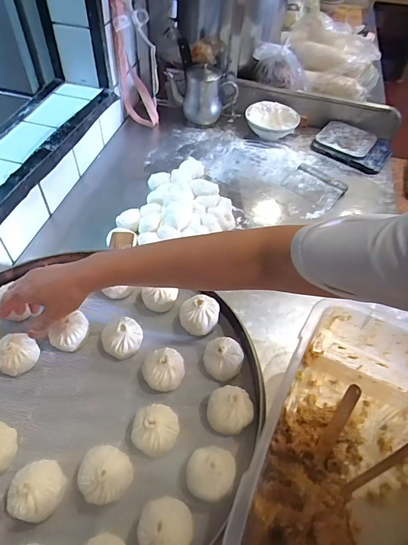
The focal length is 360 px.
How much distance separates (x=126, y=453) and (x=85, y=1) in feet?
3.14

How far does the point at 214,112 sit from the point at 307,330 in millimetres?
809

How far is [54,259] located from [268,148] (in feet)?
2.31

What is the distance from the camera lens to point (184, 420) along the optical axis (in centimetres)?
50.8

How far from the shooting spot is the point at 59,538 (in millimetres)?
421

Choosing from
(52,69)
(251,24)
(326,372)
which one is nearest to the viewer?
(326,372)

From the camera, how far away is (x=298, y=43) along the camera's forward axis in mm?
1236

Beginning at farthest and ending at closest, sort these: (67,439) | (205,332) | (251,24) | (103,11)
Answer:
(251,24) → (103,11) → (205,332) → (67,439)

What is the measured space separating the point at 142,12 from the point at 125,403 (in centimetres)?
95.7

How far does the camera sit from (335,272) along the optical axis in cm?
32.5

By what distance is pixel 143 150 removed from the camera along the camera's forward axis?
1022mm

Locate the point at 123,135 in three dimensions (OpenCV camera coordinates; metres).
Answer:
(-0.239, -0.403, 1.070)

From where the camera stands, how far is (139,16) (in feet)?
3.08

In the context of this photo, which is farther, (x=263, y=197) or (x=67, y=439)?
(x=263, y=197)

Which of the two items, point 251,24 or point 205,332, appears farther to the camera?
point 251,24

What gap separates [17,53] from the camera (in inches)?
39.95

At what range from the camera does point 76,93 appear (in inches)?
38.12

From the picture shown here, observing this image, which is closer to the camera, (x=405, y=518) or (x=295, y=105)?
(x=405, y=518)

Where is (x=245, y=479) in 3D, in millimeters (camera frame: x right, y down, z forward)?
(47, 233, 408)

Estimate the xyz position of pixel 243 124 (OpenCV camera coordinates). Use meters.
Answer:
(0.123, -0.457, 1.117)

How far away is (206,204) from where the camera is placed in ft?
2.76

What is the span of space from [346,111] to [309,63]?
0.27 metres

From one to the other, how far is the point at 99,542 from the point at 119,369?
21.3 cm
